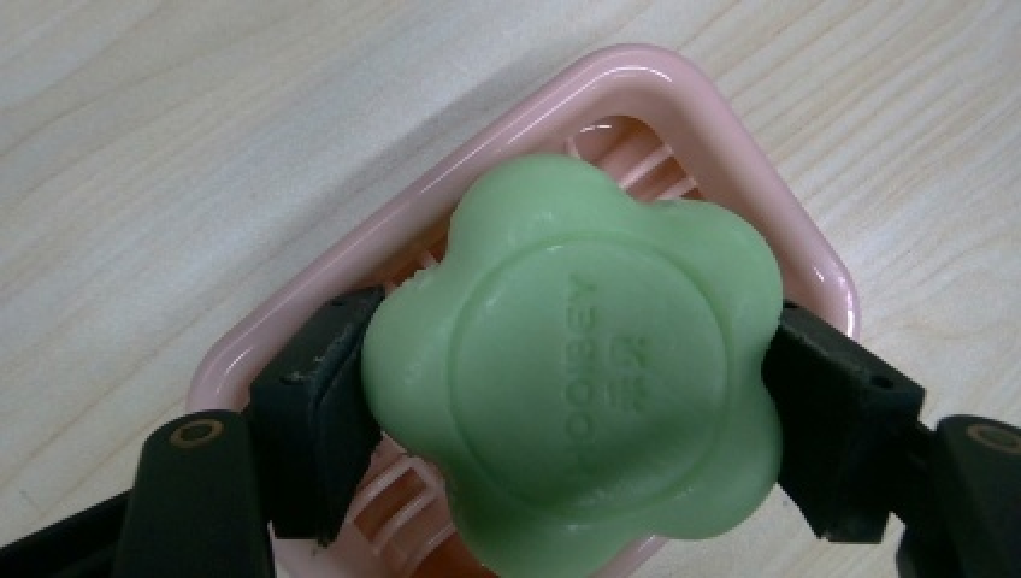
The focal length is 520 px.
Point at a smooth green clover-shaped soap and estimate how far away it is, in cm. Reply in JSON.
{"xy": [562, 362], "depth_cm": 7.2}
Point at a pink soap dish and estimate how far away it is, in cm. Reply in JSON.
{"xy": [632, 114], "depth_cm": 11.0}
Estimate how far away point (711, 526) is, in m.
0.08
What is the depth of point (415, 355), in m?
0.07
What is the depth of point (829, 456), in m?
0.07
